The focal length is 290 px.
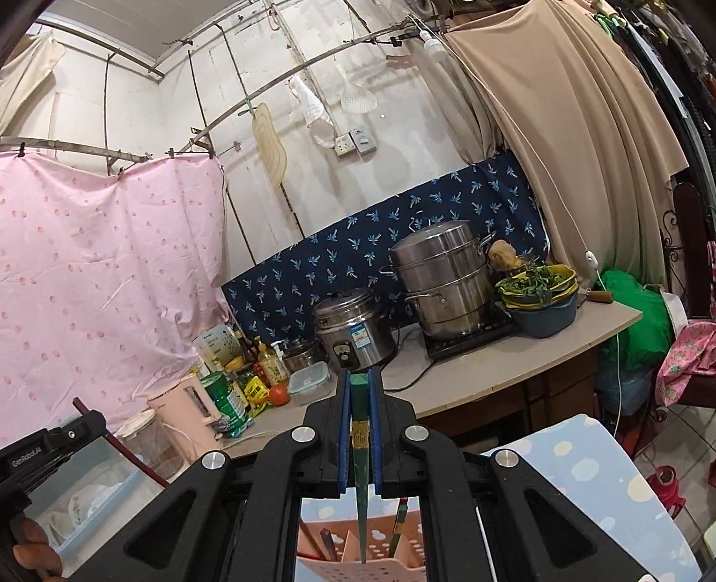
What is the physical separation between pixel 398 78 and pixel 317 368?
4.441ft

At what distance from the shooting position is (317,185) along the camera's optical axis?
1266 mm

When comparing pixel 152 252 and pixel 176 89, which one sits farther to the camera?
pixel 176 89

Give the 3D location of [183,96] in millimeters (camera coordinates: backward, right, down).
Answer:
(-1240, -1068, -1210)

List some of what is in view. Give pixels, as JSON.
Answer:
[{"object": "dark green chopstick", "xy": [360, 436]}, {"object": "light blue spotted cloth", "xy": [607, 465]}]

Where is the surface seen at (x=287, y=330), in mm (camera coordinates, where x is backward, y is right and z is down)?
(-1328, -332, 182)

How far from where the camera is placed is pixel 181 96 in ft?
4.07

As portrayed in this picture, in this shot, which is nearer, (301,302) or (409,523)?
(409,523)

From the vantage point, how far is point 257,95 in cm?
103.3

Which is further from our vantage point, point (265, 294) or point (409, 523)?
point (265, 294)

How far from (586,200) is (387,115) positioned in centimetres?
93.7

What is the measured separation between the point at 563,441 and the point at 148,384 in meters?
1.12

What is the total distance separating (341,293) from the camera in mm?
1124

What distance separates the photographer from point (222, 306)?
1.29m

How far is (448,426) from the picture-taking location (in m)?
0.73

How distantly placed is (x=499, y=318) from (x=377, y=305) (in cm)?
41.6

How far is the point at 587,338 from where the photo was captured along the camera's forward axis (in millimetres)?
559

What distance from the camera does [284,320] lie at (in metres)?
1.31
